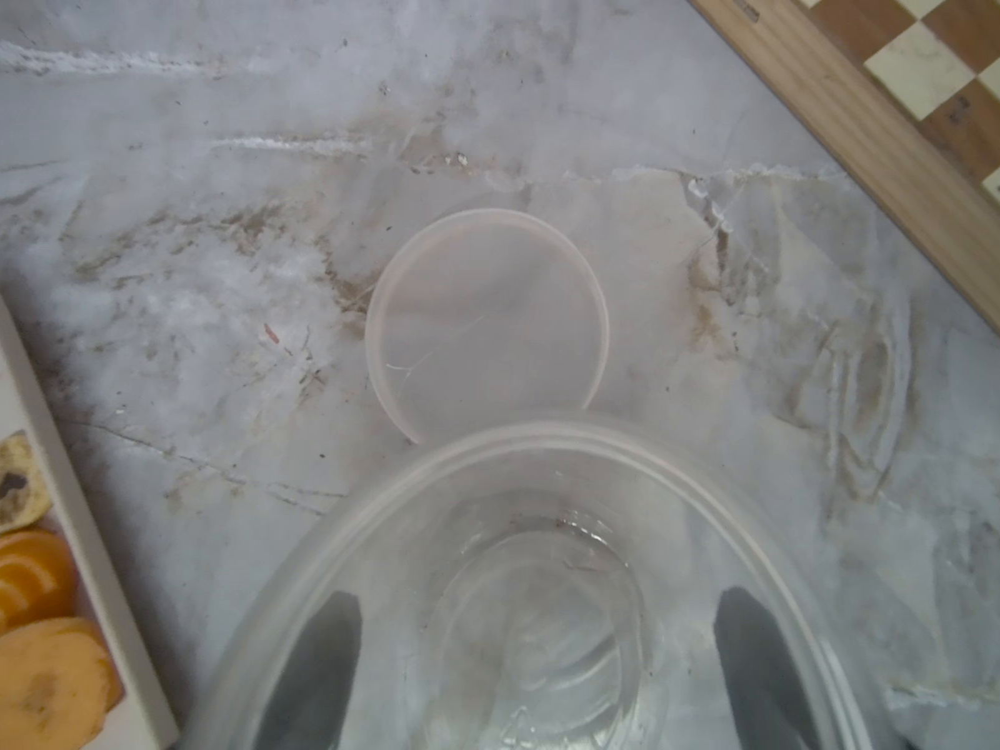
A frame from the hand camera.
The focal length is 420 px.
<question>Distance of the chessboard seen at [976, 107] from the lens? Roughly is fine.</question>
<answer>13 cm</answer>
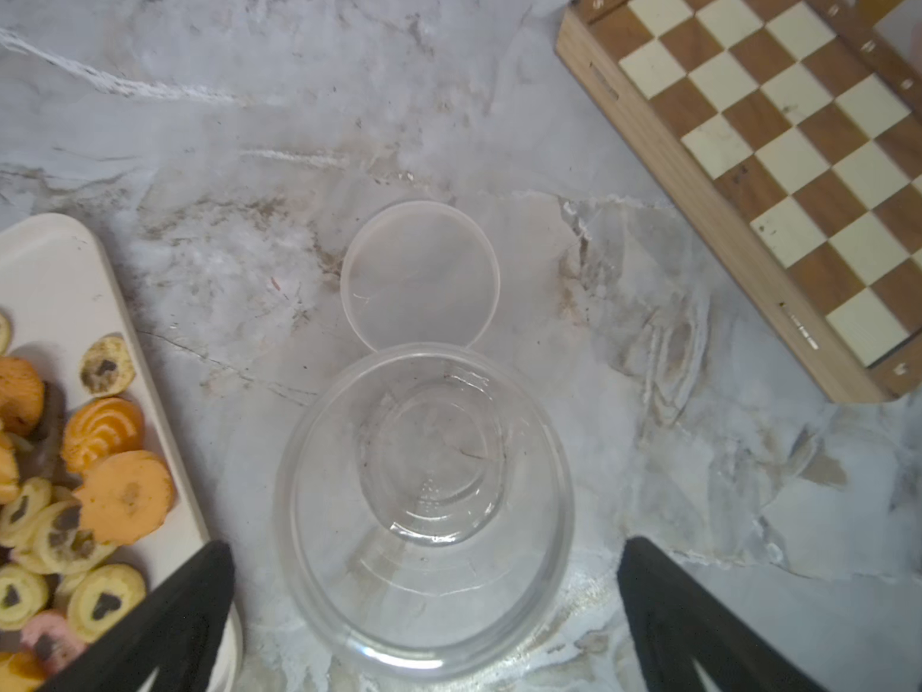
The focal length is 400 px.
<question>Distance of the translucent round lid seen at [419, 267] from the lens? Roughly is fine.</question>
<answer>22 cm</answer>
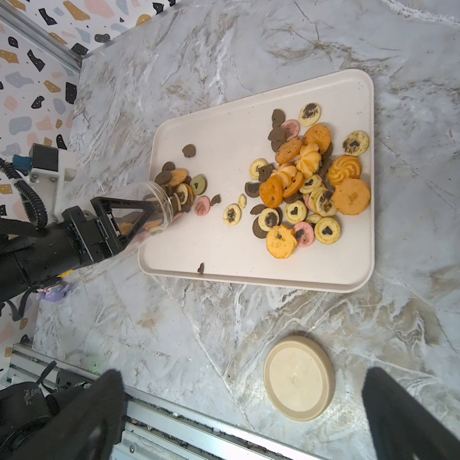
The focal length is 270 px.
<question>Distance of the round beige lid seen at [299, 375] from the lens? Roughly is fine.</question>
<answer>31 cm</answer>
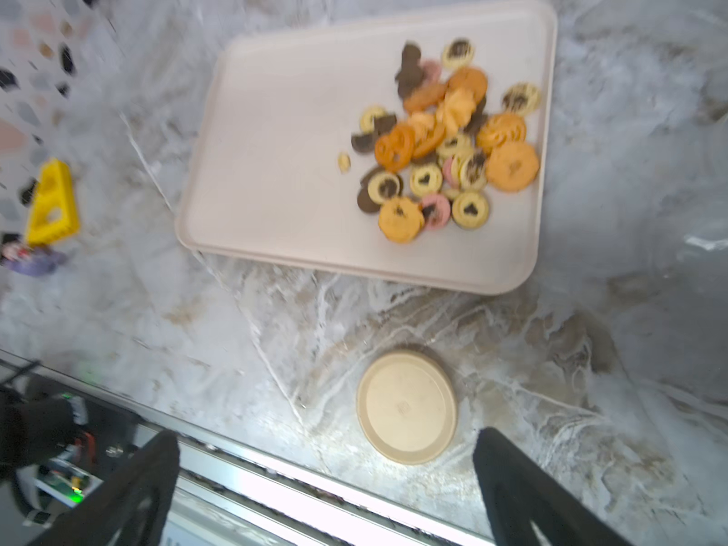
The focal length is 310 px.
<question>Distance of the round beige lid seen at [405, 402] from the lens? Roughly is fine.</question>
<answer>25 cm</answer>
